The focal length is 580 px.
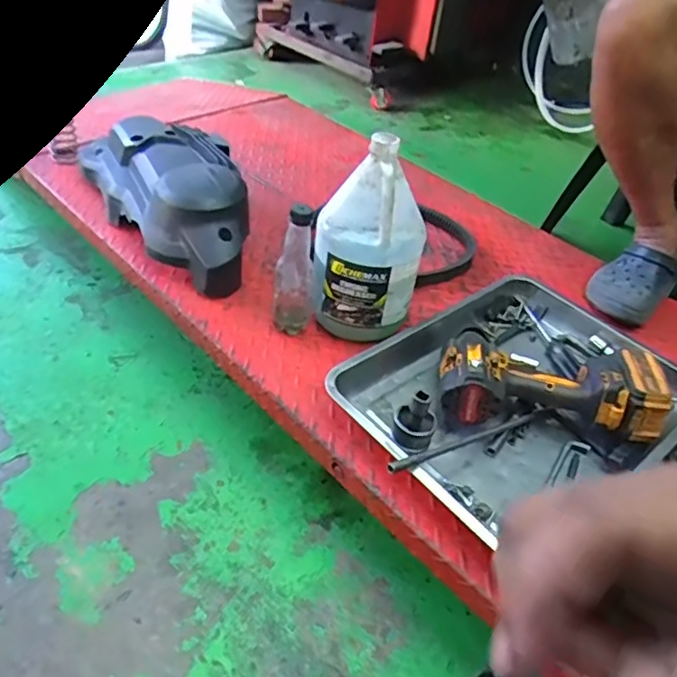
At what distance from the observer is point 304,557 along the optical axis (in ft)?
2.543

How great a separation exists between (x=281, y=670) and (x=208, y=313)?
489 mm

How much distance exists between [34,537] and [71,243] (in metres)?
0.669

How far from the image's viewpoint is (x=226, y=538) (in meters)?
0.788

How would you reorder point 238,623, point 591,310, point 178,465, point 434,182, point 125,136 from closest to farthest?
point 238,623
point 178,465
point 591,310
point 125,136
point 434,182

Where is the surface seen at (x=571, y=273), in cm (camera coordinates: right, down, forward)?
(43.1, -12.1, 107.8)

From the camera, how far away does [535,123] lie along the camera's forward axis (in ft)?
6.486

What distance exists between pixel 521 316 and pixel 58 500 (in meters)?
0.732

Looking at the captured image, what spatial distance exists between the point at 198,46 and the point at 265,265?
163.2 centimetres

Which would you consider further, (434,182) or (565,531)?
(434,182)

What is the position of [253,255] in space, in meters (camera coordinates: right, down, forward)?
(-0.148, -0.143, 1.009)

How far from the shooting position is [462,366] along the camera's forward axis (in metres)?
0.734

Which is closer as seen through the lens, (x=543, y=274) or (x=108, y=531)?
(x=108, y=531)

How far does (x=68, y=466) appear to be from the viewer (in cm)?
83.3

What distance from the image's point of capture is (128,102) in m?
1.582

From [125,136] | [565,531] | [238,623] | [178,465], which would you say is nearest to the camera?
[565,531]

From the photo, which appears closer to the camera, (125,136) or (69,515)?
(69,515)

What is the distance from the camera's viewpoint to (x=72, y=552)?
0.746 metres

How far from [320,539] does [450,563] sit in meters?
0.221

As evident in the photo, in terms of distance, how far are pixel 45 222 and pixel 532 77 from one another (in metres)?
1.526

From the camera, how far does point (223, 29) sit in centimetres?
215.9

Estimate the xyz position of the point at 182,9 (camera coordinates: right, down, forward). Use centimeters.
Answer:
(-57.6, -121.6, 215.7)

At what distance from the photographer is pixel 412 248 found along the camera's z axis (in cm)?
78.2
